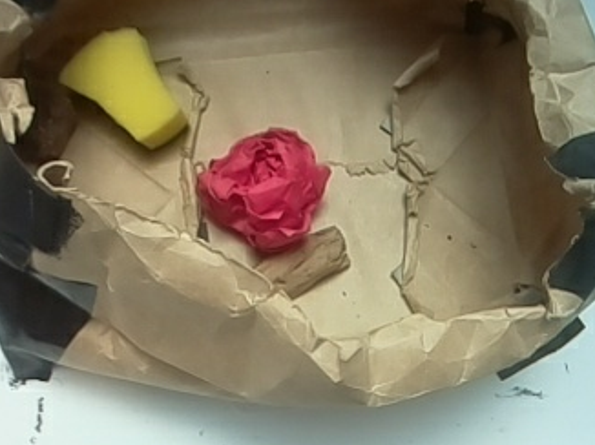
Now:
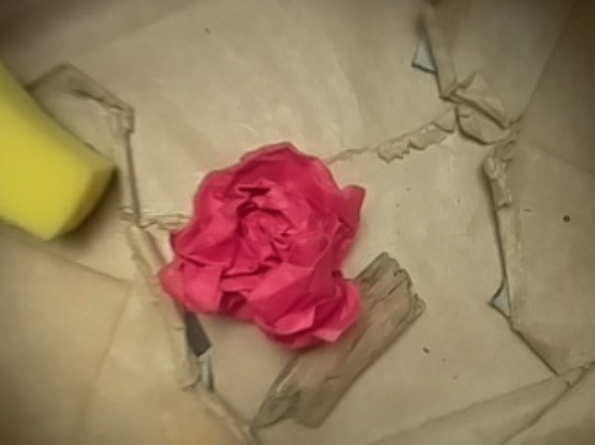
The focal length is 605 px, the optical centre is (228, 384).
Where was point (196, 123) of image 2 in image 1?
[244, 118]
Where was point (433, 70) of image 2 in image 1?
[390, 132]
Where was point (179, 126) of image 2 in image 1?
[233, 117]
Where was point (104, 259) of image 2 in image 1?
[162, 175]
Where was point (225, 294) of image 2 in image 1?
[233, 195]
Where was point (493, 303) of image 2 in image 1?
[393, 275]
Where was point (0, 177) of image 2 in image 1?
[125, 95]
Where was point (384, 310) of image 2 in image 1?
[323, 250]
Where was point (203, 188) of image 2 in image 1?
[238, 143]
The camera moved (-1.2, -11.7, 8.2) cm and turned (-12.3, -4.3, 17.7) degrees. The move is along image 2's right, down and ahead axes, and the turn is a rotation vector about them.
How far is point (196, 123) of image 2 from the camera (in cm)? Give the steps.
Same point in image 1: (244, 118)
Lens distortion: small
Corrected for the turn = (244, 118) rotated by (12.3, 4.3, -17.7) degrees = (180, -52)
Parallax in y = -52 - 123 = -175 px
Pixels from centre = -52 - 384 = -436 px
Depth = (focal length * move down - pixels from centre * move ahead) / parallax = (605 * (-11.7) - (-436) * 8.2) / (-175) = (-7078.5 - (-3575.2)) / (-175) = -3503.3 / (-175) = 20.0 cm
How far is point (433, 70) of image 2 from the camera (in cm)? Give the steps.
Same point in image 1: (390, 132)
Lens distortion: too large to triangulate
Estimated depth ~ 18.5 cm
